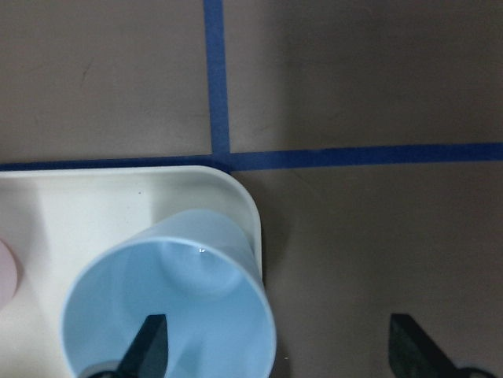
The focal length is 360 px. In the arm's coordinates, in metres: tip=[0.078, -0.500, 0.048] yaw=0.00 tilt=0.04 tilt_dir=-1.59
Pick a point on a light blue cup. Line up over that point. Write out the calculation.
Light blue cup: pixel (197, 292)
Going straight down, the gripper lands at: (275, 275)
Offset right in the picture ≈ -0.045 m
Offset up in the picture ≈ -0.009 m
Picture right, in the arm's axes = (cos(yaw), sin(yaw)) = (cos(0.00), sin(0.00)) = (1.000, 0.000)
Picture up, in the arm's axes = (-sin(yaw), cos(yaw)) = (0.000, 1.000)
Move = offset right * picture right + offset up * picture up = -0.045 * (1.000, 0.000) + (-0.009) * (0.000, 1.000) = (-0.045, -0.009) m
Target = tip + move = (0.078, -0.500) + (-0.045, -0.009) = (0.033, -0.509) m
Length of the move = sqrt((-0.045)^2 + (-0.009)^2) = 0.046 m
Lined up before moving (within 0.02 m)? 0.046 >= 0.02, so no
